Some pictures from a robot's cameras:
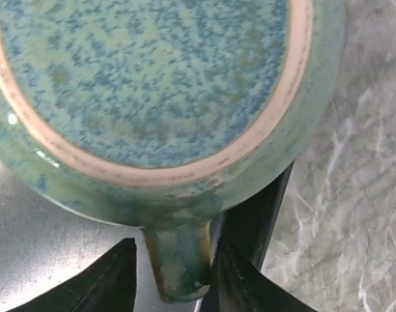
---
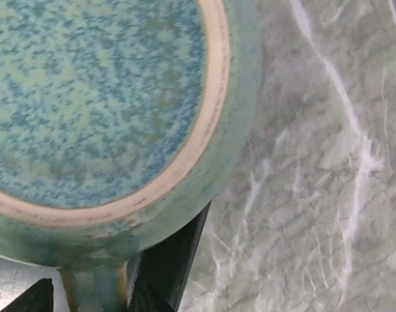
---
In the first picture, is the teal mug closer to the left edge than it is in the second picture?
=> No.
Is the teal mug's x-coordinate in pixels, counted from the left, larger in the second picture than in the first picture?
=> No.
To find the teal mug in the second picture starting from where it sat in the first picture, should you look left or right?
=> Left.
